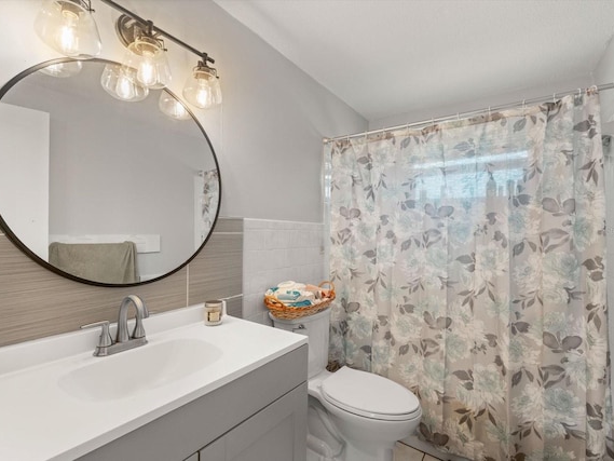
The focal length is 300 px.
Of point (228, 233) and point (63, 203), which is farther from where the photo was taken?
point (228, 233)

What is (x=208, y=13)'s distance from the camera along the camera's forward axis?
1.42 meters

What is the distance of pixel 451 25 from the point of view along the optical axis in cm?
161

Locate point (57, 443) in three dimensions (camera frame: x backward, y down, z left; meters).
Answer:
(-0.54, 0.39, 0.45)

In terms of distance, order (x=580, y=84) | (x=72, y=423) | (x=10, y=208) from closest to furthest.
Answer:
(x=72, y=423)
(x=10, y=208)
(x=580, y=84)

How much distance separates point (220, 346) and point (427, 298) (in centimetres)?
127

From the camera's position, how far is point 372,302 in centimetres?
201

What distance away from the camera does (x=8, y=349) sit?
81cm

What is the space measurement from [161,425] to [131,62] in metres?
1.17

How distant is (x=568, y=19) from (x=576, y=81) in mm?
786

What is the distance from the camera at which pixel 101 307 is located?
1014 millimetres

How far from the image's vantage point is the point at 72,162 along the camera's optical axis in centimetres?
96

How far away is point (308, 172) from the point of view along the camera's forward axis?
83.0 inches

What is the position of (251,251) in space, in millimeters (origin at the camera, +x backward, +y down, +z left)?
(-1597, 108, 293)

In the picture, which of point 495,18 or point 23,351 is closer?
point 23,351

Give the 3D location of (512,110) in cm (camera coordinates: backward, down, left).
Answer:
(-161, -63, -108)

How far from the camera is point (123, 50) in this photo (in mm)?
1103

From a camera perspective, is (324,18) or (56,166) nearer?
(56,166)

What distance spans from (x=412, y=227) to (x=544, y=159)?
717 millimetres

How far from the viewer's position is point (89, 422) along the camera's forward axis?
0.60 meters

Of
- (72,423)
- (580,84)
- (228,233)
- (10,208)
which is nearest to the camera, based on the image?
(72,423)

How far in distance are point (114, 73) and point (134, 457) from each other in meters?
1.17

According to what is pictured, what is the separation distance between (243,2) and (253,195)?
0.93 meters
